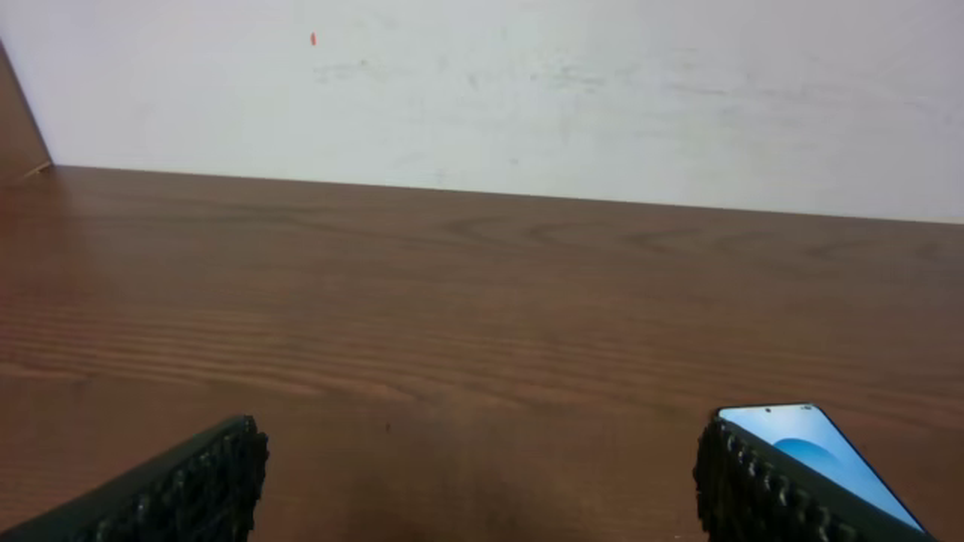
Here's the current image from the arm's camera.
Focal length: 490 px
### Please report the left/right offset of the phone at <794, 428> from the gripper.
19.5 cm right

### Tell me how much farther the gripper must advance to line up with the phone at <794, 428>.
16.1 cm

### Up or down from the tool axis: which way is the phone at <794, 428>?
down

